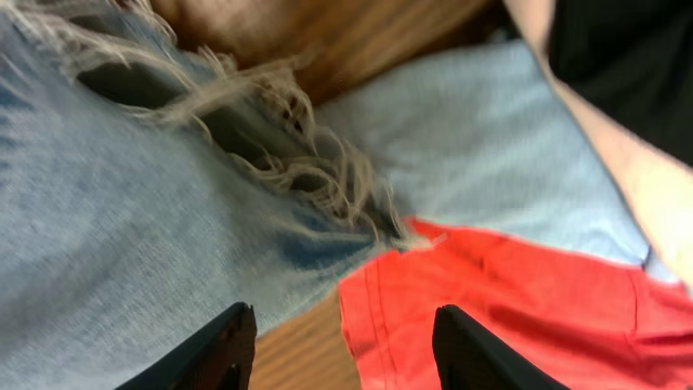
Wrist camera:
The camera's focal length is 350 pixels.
depth order point [351, 61] vs point [133, 274] - farther: point [133, 274]
foreground pick, point [354, 288] vs point [249, 153]: point [249, 153]
point [582, 352] vs point [606, 208] nearer: point [606, 208]
point [540, 211] depth (from camera): 13.6 centimetres
point [351, 61] → point [540, 211] length: 9.2 centimetres
point [354, 288] to point [249, 153] straight line: 8.4 centimetres
straight-line distance point [606, 208] to point [582, 352]: 10.6 centimetres
